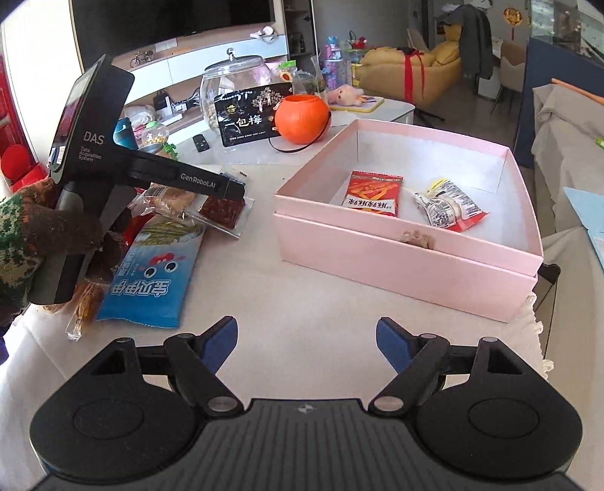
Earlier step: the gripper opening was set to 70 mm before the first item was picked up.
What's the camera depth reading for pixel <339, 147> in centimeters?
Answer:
29.5 centimetres.
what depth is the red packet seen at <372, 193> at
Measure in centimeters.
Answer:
29.5 centimetres.
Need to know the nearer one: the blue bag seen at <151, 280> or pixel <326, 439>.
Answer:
Pixel <326, 439>.
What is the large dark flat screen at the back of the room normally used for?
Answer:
It is normally used for watching television or videos.
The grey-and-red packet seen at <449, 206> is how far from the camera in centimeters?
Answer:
25.5 centimetres.
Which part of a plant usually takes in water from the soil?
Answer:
The roots
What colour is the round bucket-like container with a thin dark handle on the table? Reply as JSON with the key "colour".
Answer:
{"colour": "orange"}
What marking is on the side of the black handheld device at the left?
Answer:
It has white lettering that includes "DAS" and "GenRobot".
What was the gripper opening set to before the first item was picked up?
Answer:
70 mm
